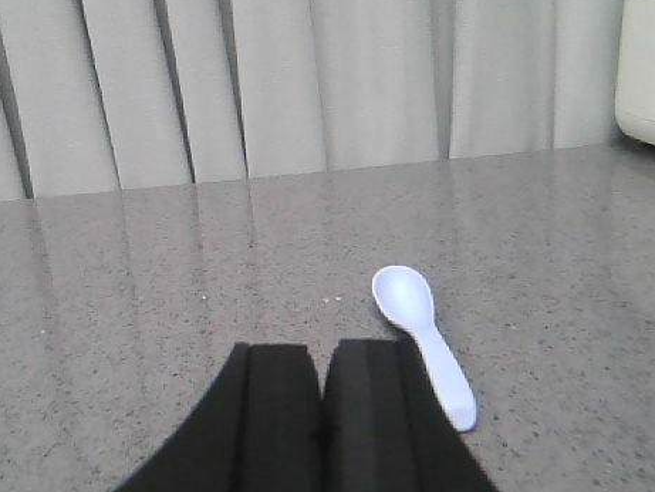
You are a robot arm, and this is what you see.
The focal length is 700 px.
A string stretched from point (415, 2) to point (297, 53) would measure 139 mm.
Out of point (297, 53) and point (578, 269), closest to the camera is point (578, 269).
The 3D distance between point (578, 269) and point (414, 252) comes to 121 mm.
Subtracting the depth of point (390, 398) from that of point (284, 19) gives 644 mm.
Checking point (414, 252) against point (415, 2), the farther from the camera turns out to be point (415, 2).
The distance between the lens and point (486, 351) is 400 mm.
